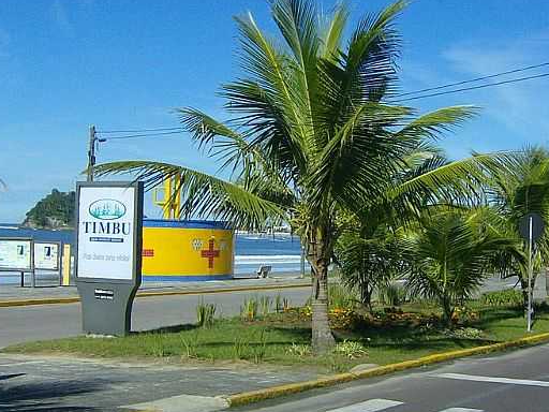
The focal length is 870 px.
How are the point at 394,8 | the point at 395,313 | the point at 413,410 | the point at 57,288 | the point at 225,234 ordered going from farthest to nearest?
the point at 225,234
the point at 57,288
the point at 395,313
the point at 394,8
the point at 413,410

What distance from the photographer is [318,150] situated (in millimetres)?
13450

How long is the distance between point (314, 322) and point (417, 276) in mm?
4839

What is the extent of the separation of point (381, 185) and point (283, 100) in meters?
2.03

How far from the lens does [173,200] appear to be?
1419cm

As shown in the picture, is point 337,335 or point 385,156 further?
point 337,335

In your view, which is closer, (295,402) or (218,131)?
(295,402)

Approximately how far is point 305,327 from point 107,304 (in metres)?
4.24

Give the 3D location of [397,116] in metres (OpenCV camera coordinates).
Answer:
(1.84, -1.34, 13.01)

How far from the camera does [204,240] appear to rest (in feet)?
127

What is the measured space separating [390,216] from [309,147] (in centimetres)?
206

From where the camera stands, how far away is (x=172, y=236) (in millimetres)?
37637

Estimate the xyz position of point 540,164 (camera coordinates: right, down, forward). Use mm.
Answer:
(7128, -1105, 23067)

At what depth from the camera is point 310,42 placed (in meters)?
13.4

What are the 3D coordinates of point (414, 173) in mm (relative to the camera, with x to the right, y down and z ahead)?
(2357, -551, 14620)

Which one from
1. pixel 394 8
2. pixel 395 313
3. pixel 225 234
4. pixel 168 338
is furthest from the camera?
pixel 225 234

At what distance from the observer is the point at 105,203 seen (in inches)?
689

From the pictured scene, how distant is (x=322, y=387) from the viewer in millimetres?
11650

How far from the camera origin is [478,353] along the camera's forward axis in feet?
51.1

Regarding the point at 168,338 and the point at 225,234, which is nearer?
the point at 168,338

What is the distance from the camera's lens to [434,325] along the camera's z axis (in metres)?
18.9

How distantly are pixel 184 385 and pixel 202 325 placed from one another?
748cm

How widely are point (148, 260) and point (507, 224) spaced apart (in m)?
18.8
